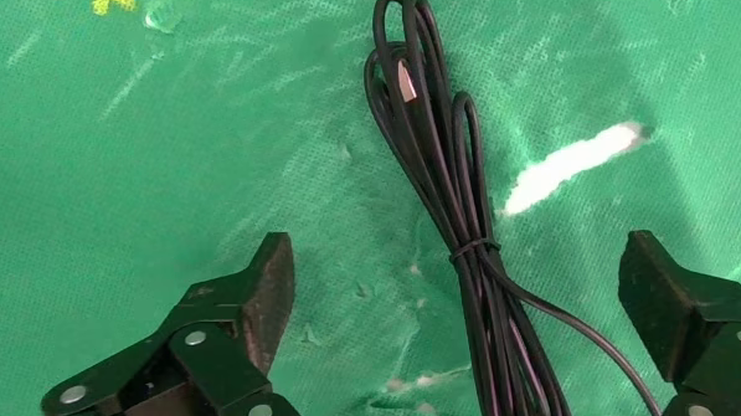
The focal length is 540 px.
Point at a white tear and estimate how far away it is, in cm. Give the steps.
Position in the image: (621, 138)
Edge pixels: (508, 199), (639, 124)
Apparent span = √((639 − 508)² + (199 − 124)²) = 151 px
Physical span ≈ 4.6 cm
Distance from the camera = focal length × physical span ÷ apparent span = 540 × 4.6 ÷ 151 = 16.5 cm
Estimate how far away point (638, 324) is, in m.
0.137
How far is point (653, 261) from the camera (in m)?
0.131
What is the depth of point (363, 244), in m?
0.161
